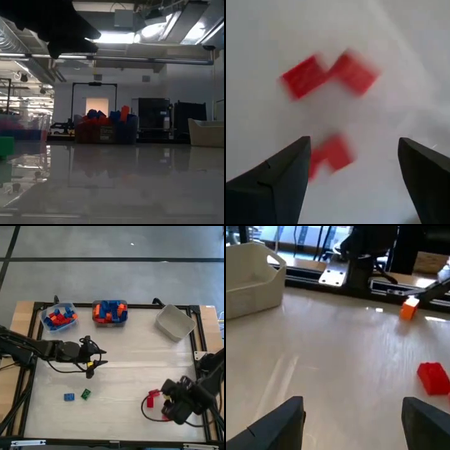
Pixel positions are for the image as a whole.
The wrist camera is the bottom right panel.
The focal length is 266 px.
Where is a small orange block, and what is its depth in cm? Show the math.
Location: (409, 311)
Opposite edges: (403, 319), (414, 297)
Size in the image = sqrt((414 - 403)**2 + (319 - 297)**2) = 25 px
Actual size ~ 5.0 cm
Distance from the camera = focal length * actual size / size in the image = 266 * 5.0 / 25 = 53.2 cm
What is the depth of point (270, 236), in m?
3.10
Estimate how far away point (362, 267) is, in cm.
54.8
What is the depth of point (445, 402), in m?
0.37
